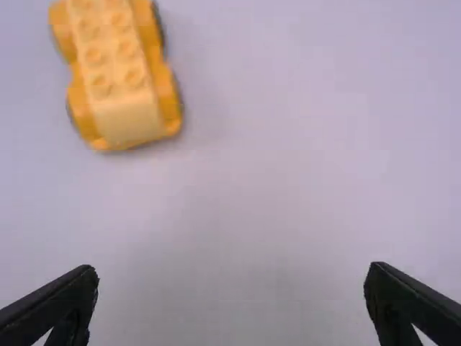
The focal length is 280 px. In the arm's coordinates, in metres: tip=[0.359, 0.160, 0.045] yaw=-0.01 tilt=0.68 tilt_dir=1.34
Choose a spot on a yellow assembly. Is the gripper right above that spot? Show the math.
Yellow assembly: at (124, 102)
Where the gripper would land: (210, 259)
Error right in the image ≈ -0.049 m
Error up in the image ≈ 0.083 m
Image right, in the arm's axes = (cos(yaw), sin(yaw)) = (cos(-0.01), sin(-0.01)) = (1.000, -0.010)
Image up, in the arm's axes = (-sin(yaw), cos(yaw)) = (0.010, 1.000)
Move = error right × image right + error up × image up = -0.049 × (1.000, -0.010) + 0.083 × (0.010, 1.000) = (-0.048, 0.083) m
Target = tip + move = (0.359, 0.160) + (-0.048, 0.083) = (0.311, 0.243) m
Length of the move = √((-0.048)² + 0.083²) = 0.096 m
Lined up (within 0.02 m)? 0.096 ≥ 0.02, so no
